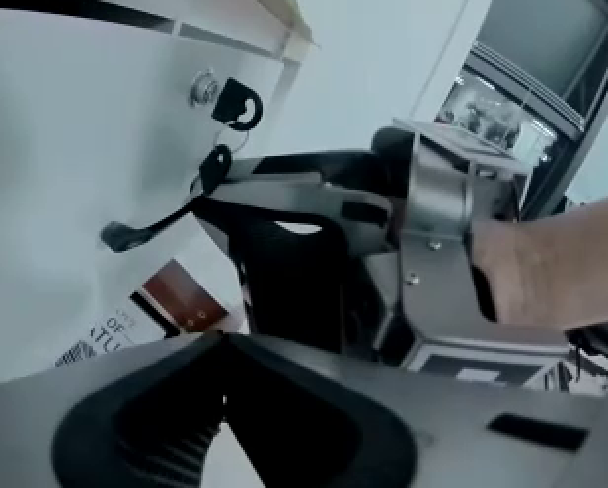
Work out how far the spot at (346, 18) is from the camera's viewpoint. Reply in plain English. The spot at (346, 18) sits about 108.0 cm away.
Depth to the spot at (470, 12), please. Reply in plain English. Maybe 102.2 cm.
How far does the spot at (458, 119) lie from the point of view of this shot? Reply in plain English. Maybe 156.1 cm.
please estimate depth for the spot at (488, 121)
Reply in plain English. Maybe 155.6 cm.
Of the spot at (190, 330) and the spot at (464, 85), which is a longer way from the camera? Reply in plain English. Probably the spot at (464, 85).
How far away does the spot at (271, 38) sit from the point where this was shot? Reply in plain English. Approximately 58.1 cm.
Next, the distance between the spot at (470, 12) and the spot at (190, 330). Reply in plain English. Roughly 152.1 cm in a straight line.
